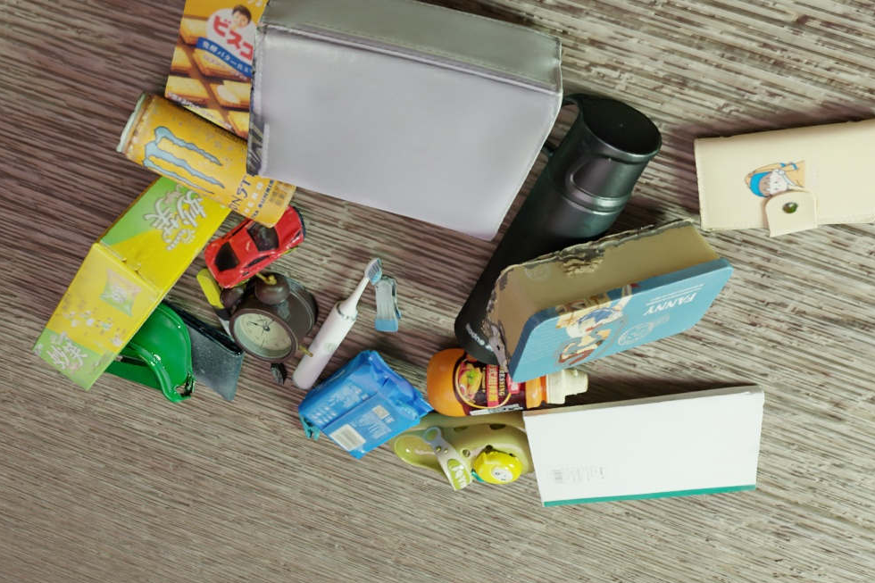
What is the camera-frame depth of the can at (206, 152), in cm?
69.3
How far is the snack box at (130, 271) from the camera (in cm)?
76.9
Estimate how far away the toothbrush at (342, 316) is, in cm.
83.4
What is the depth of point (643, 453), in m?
0.788
